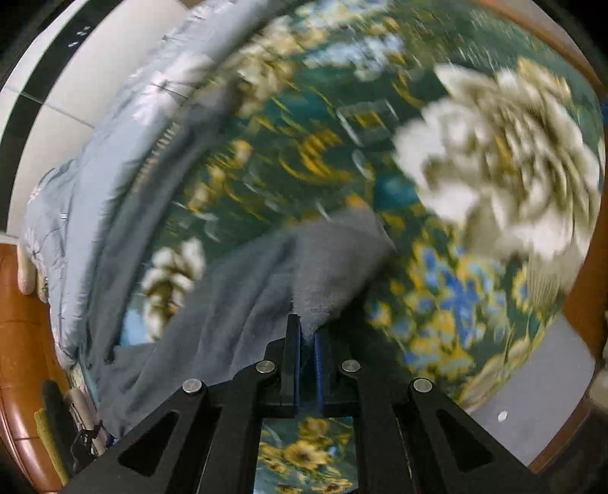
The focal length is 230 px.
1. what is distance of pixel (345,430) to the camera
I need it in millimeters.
Depth: 166mm.
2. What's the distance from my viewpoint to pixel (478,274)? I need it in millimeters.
137mm from the camera.
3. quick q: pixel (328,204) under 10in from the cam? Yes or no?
Yes.
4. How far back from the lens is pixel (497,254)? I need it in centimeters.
Maybe 13.1cm.
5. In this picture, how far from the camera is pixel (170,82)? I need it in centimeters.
Maybe 29.6cm.
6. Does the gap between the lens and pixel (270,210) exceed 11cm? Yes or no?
Yes.
